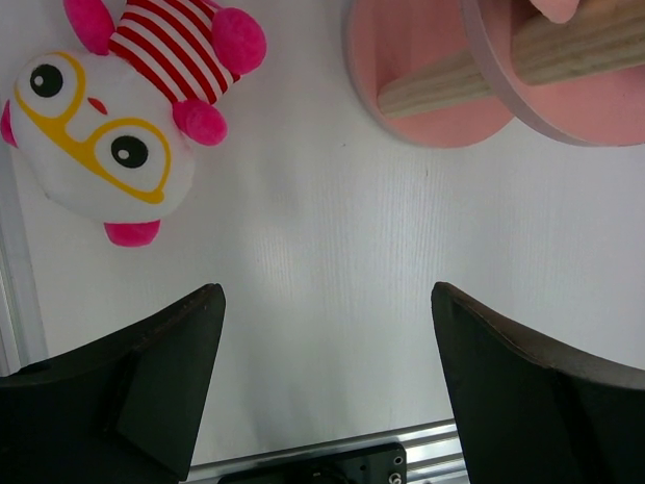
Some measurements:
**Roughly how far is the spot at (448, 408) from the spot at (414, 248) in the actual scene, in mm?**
191

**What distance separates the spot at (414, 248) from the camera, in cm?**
39.9

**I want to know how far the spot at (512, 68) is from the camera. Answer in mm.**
184

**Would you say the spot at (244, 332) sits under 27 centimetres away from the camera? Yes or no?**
No.

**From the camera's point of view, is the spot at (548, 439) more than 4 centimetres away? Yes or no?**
Yes.

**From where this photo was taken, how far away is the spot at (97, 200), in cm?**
26.5

